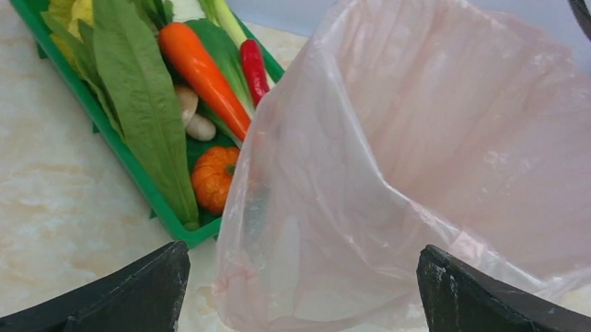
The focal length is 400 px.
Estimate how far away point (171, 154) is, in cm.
40.1
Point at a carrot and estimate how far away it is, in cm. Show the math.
Location: (182, 49)
Endpoints: (195, 90), (218, 70)
Size in pixels = sqrt((218 - 195)**2 + (90 - 70)**2) = 30 px
Physical size ~ 3.5 cm
Depth = focal length * physical size / size in pixels = 400 * 3.5 / 30 = 46.7 cm
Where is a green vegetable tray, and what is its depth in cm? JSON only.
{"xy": [28, 1], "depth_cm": 45.0}
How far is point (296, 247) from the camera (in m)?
0.24
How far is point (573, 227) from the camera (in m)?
0.25
